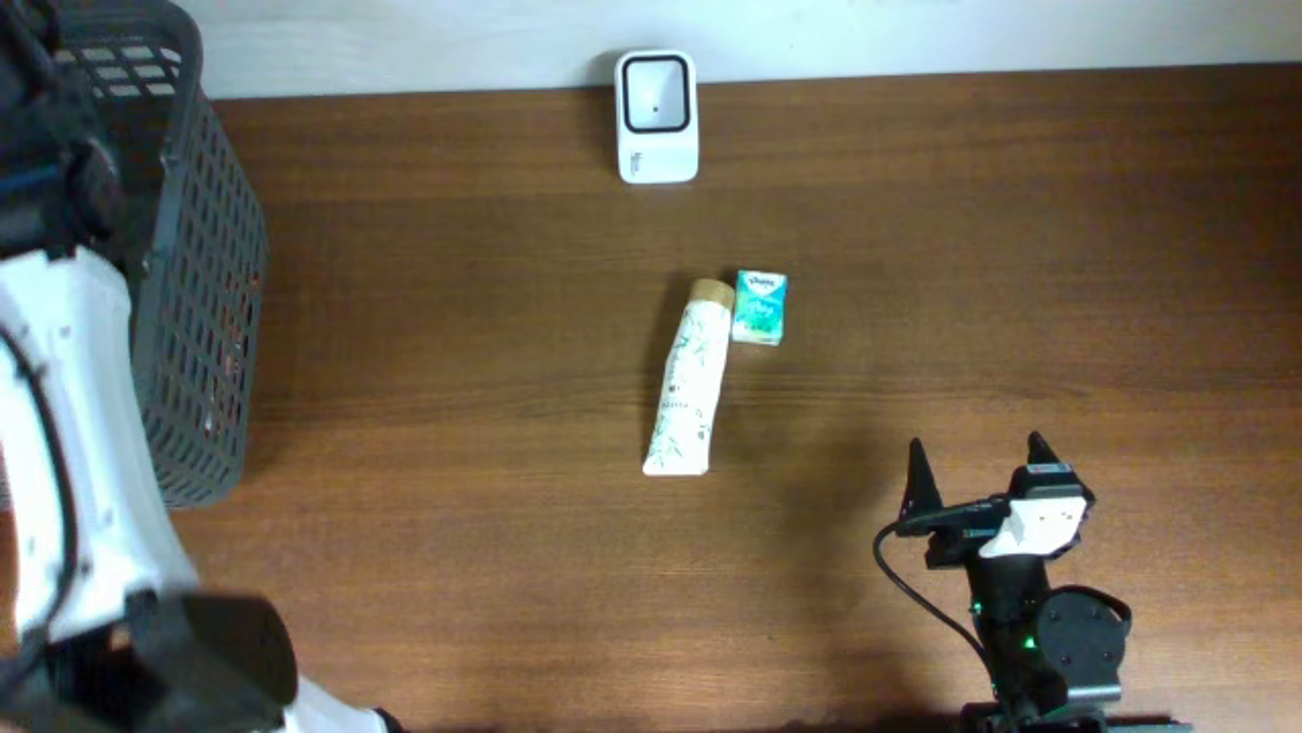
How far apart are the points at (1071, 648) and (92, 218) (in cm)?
63.0
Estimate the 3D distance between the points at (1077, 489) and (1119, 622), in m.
0.138
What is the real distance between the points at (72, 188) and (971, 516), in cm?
62.4
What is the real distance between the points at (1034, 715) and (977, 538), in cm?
12.7
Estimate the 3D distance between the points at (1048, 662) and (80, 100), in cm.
74.2
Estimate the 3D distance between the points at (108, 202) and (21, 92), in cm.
7.4
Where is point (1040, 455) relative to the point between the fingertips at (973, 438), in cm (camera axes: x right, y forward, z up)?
4.9, -1.7, -1.2
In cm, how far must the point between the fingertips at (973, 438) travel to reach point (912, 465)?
5.7
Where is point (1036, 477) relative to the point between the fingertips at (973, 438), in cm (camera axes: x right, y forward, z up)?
5.0, -0.5, -3.2
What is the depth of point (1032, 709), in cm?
62.4
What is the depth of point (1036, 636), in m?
0.603
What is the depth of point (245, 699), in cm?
47.7
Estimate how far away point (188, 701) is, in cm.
46.4
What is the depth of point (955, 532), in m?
0.698
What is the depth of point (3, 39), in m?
0.503
